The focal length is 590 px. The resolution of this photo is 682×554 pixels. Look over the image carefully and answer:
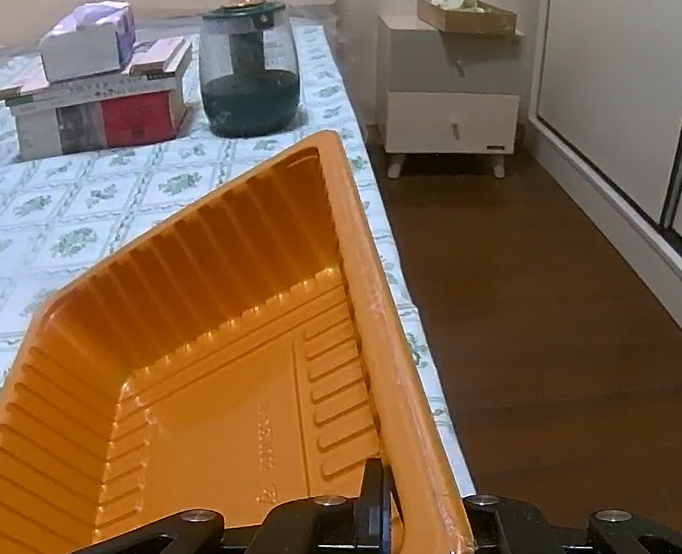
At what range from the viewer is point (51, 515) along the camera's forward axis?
0.207 metres

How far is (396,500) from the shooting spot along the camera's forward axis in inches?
4.12

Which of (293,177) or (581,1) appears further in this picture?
(581,1)

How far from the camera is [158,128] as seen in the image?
702mm

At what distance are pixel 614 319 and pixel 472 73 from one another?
816 millimetres

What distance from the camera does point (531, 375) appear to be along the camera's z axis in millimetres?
1089

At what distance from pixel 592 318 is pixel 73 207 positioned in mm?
1058

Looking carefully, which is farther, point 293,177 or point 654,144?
point 654,144

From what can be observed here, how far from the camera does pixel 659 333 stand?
116.9 cm

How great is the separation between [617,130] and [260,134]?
113.8cm

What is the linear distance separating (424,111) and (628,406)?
103.2 centimetres

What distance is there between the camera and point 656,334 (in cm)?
116.3

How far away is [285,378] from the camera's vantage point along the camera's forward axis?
24.9cm

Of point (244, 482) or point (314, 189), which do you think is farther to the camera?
point (314, 189)

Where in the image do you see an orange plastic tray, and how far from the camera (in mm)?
(211,296), 298 mm

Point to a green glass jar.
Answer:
(248, 71)

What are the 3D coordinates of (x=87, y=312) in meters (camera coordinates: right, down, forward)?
(-0.133, 0.016, 0.295)

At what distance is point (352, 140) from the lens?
0.669 metres

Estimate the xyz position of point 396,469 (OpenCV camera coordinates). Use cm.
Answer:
(1.0, 3.6, 10.8)
